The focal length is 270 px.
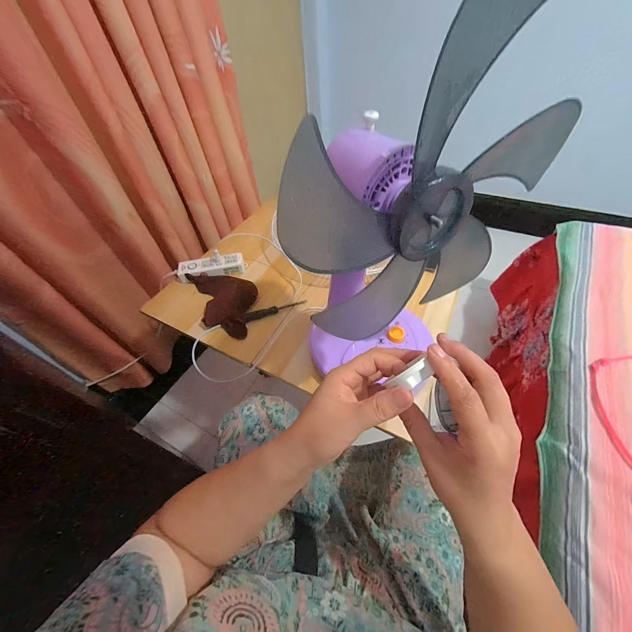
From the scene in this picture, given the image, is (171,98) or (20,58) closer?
(20,58)

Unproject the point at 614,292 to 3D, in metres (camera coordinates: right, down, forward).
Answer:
(0.761, -0.060, 0.701)

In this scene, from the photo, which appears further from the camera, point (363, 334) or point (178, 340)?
point (178, 340)

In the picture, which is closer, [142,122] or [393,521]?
[393,521]

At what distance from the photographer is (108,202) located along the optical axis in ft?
2.385

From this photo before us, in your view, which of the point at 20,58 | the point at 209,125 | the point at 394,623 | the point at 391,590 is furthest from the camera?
the point at 209,125

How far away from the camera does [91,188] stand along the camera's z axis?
0.687 m

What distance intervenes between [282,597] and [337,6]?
229.9 cm

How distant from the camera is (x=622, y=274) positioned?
73.2 centimetres

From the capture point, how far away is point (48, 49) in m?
0.565

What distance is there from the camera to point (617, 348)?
1.973 feet

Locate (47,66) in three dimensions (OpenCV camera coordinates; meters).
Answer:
(-0.564, -0.523, 0.577)

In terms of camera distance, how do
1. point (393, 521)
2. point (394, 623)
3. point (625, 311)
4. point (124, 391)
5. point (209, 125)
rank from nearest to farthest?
point (394, 623), point (393, 521), point (625, 311), point (209, 125), point (124, 391)

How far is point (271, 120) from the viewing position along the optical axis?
1.545 meters

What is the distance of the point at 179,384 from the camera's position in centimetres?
112.7

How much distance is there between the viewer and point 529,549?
0.222m

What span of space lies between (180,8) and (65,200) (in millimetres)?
576

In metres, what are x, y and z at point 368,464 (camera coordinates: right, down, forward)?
(0.128, 0.364, 0.672)

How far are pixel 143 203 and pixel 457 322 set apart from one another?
50.64 inches

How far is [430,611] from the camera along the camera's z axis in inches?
14.47

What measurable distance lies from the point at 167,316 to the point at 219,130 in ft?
2.146

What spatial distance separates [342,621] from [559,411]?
56.3cm

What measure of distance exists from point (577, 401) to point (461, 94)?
0.633 m
